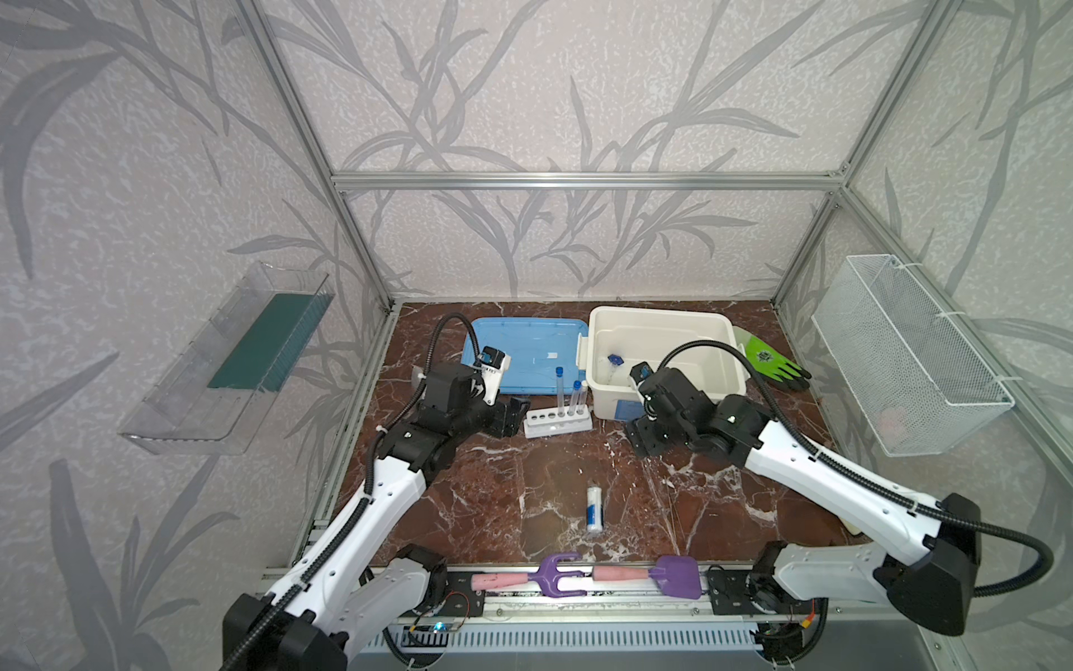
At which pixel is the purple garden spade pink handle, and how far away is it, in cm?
(677, 576), 77.5 cm
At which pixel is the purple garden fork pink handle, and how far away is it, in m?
(547, 575), 0.763 m
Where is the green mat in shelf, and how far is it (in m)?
(280, 334), 0.672 m
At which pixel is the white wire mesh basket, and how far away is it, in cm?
(912, 397), 78.4 cm
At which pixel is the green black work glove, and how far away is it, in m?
(763, 358), 1.094 m
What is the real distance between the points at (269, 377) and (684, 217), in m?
0.967
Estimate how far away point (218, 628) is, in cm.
68.2
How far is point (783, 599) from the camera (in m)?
0.652
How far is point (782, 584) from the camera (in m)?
0.629
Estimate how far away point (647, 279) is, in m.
1.246
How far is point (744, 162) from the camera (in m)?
0.972
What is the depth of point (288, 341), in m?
0.664
